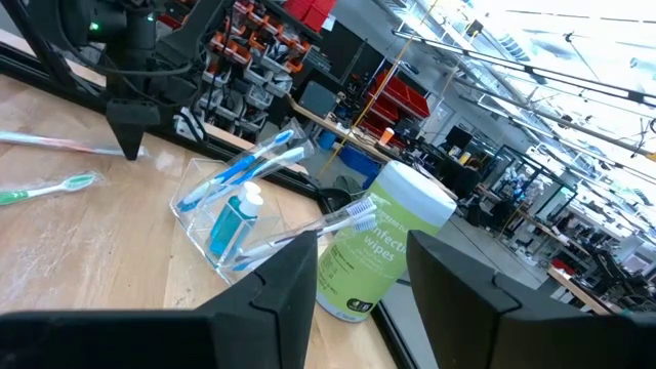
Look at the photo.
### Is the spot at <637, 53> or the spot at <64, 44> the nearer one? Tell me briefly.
the spot at <64, 44>

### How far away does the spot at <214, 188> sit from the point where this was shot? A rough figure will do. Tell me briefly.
Approximately 448 millimetres.

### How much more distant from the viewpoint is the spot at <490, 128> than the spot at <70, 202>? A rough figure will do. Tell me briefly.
5531 millimetres, approximately.

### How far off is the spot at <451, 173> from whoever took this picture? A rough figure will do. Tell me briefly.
Looks like 5210 millimetres.

